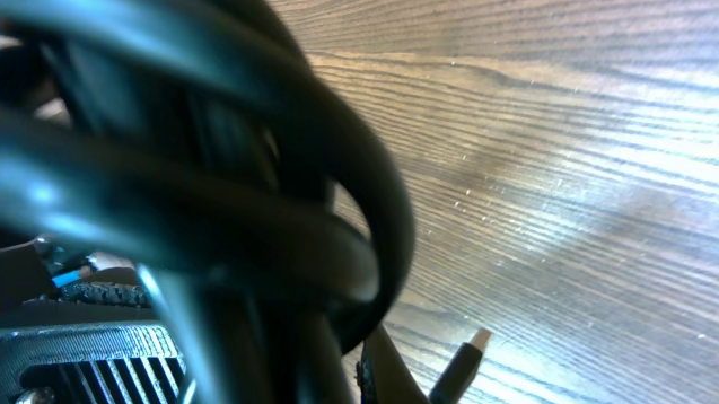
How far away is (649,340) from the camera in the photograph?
0.18 metres

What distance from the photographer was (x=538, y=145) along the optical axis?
8.30 inches

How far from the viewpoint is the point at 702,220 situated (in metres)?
0.17

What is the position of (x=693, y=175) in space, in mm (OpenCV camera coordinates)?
(154, -12, 169)

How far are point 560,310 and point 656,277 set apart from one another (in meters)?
0.05

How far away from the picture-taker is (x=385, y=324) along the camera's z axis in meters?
0.28

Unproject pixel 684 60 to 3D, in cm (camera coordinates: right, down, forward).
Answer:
(15.2, -6.6, 17.1)

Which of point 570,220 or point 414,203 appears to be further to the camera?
point 414,203

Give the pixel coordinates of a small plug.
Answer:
(461,366)

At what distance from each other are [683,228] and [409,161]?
15.5 centimetres

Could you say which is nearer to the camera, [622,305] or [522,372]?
[622,305]

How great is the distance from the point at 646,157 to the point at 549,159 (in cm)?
4.4

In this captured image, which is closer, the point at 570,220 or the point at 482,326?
the point at 570,220

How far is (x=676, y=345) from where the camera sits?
17.2cm

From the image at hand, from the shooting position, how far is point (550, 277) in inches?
8.11

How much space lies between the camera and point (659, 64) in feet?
0.58

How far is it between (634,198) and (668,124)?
0.04 m

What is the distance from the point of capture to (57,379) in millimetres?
94
